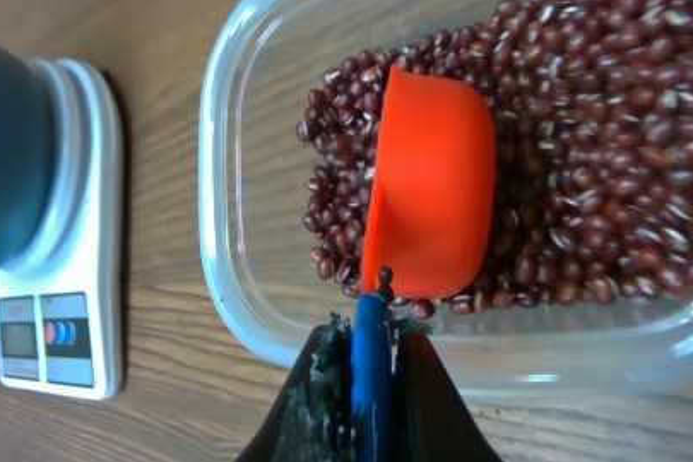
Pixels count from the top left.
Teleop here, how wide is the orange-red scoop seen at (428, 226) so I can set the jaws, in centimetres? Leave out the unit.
3.0
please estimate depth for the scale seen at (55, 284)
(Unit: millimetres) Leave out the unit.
349
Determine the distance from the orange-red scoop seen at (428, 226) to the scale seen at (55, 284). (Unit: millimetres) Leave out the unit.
311
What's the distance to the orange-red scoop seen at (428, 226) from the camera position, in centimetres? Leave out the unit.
13.8
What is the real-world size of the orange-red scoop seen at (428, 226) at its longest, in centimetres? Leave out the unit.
6.0
